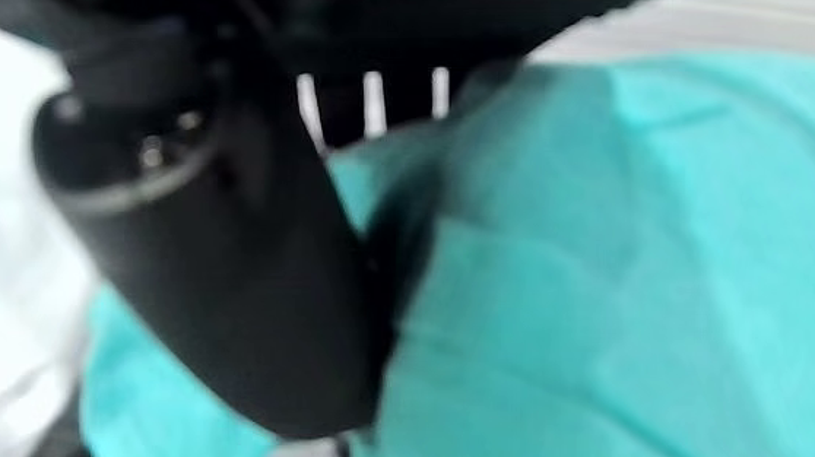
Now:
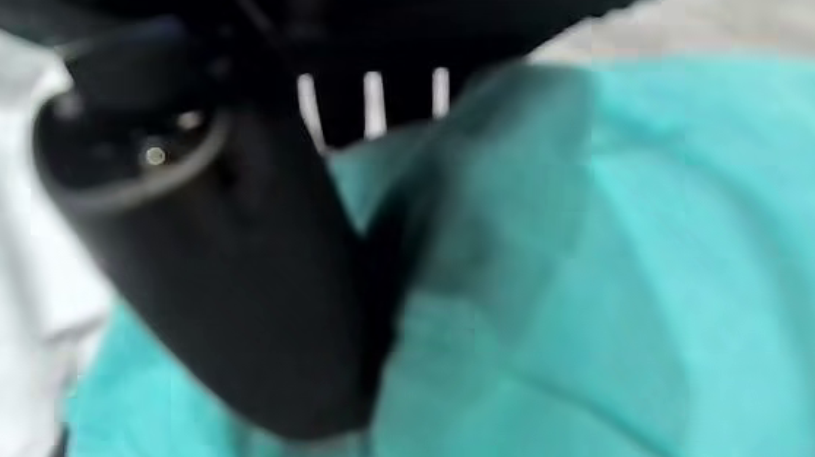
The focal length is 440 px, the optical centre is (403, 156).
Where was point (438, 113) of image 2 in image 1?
on the gripper
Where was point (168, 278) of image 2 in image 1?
on the gripper
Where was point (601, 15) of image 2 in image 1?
on the gripper
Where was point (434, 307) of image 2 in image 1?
moved
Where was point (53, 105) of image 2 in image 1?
on the gripper
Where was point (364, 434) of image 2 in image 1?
on the gripper
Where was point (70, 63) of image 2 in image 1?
on the gripper
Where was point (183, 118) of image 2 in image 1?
on the gripper
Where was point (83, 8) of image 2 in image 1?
on the gripper
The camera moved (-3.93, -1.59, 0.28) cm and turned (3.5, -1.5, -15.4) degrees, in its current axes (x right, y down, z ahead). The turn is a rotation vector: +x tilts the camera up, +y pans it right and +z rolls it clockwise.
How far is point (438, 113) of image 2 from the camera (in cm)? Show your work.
In image 1: it moves with the camera, so can't triangulate
Depth: about 10.1 cm
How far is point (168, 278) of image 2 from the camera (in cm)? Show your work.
In image 1: it moves with the camera, so can't triangulate
Depth: about 6.0 cm
